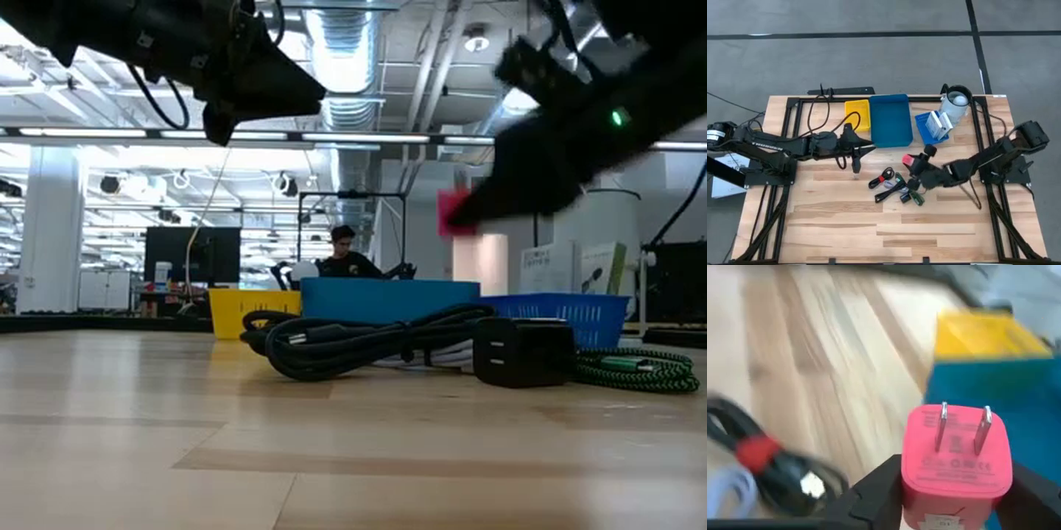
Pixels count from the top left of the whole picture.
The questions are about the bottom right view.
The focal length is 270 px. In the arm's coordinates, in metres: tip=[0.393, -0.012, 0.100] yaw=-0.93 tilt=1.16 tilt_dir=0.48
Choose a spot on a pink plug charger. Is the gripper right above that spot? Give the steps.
Pink plug charger: pixel (956, 475)
Spot straight below the gripper: (948, 464)
Gap right in the image ≈ -0.008 m (measured in the arm's xy plane; from this camera angle, the point appears right of the landing spot)
Gap up in the image ≈ -0.019 m
Image right, in the arm's axes = (cos(yaw), sin(yaw)) = (cos(-0.93), sin(-0.93)) = (0.598, -0.802)
Image up, in the arm's axes = (-sin(yaw), cos(yaw)) = (0.802, 0.598)
Move = gap right × image right + gap up × image up = -0.008 × (0.598, -0.802) + (-0.019) × (0.802, 0.598) = (-0.020, -0.005) m
Goal = tip + move = (0.393, -0.012) + (-0.020, -0.005) = (0.373, -0.017) m
Length of the move = √((-0.020)² + (-0.005)²) = 0.021 m
Lined up (within 0.02 m)? 0.021 ≥ 0.02, so no
